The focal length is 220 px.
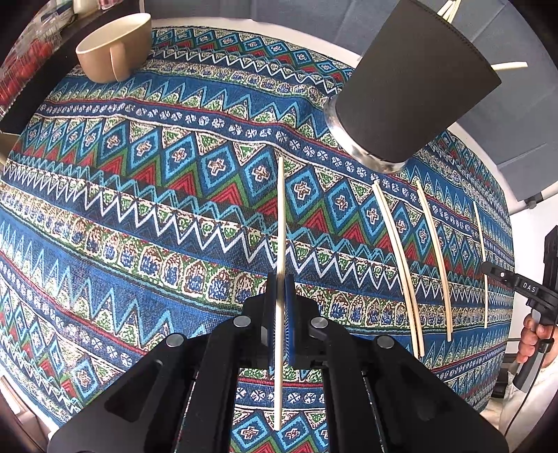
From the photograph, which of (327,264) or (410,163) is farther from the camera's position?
(410,163)

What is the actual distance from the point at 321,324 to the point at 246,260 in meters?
0.083

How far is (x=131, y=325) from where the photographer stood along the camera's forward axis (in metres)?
0.116

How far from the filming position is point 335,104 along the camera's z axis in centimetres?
19.9

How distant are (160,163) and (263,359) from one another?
16.2 centimetres

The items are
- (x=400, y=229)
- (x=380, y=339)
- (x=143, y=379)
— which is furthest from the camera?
(x=400, y=229)

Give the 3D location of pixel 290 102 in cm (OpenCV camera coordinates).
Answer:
(1.2, -12.6, 19.3)

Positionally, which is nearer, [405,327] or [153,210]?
[153,210]

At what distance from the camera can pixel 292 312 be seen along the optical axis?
0.085 m

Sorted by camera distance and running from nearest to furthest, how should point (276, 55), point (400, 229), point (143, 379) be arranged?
point (143, 379)
point (400, 229)
point (276, 55)

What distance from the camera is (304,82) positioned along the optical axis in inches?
8.37

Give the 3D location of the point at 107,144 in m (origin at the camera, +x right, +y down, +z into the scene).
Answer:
(-0.161, -0.077, 0.142)

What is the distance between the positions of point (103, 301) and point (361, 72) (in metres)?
0.284

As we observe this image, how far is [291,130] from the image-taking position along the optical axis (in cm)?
18.5

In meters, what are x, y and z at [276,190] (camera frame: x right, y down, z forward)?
(-0.002, -0.029, 0.169)

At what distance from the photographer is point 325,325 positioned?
0.078 metres

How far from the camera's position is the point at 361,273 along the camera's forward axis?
6.69 inches

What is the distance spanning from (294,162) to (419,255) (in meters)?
0.162

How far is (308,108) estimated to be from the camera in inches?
7.87

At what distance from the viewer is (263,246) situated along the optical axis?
156 millimetres

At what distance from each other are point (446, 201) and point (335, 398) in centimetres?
29.6

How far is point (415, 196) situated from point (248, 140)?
0.192 metres

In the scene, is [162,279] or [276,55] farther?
[276,55]
